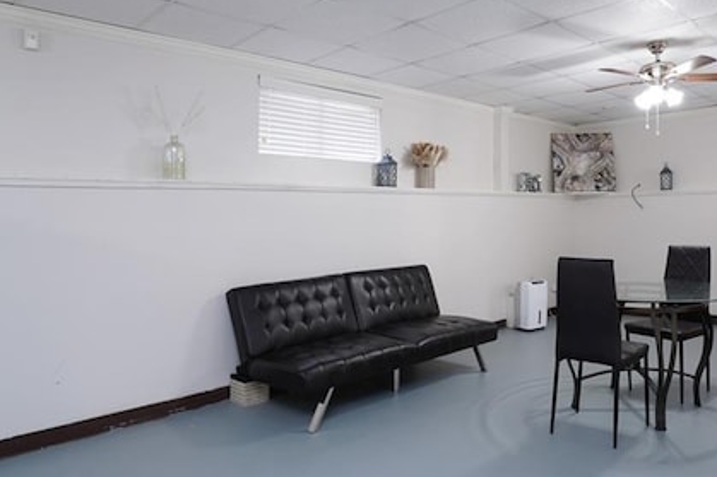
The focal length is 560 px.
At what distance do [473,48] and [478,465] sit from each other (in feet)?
9.73

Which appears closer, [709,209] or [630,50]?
[630,50]

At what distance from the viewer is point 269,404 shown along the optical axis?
392 centimetres

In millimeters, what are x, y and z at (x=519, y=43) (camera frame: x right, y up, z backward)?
(1196, 1441, -4025)

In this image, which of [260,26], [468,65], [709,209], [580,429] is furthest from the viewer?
[709,209]

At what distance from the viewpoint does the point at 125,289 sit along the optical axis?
3651 millimetres

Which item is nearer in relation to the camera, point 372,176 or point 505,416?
point 505,416

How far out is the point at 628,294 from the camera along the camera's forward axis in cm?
348

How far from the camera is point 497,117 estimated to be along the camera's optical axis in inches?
249

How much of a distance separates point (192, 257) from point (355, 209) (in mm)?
1511

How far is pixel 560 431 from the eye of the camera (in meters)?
3.18

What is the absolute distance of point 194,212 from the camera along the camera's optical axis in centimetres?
394

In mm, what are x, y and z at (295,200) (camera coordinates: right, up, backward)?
(-486, 298, -4478)

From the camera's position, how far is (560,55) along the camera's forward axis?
429 centimetres

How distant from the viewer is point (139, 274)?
12.2 feet

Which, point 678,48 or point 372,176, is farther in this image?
point 372,176

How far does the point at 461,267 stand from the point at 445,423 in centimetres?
261

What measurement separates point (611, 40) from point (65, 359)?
13.6 ft

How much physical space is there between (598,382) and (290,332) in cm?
236

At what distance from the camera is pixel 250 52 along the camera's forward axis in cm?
434

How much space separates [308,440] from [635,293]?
2.29 metres

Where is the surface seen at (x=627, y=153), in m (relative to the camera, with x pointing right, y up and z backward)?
(3.56, 1.13, -7.06)

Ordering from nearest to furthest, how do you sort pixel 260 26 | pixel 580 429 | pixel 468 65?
1. pixel 580 429
2. pixel 260 26
3. pixel 468 65
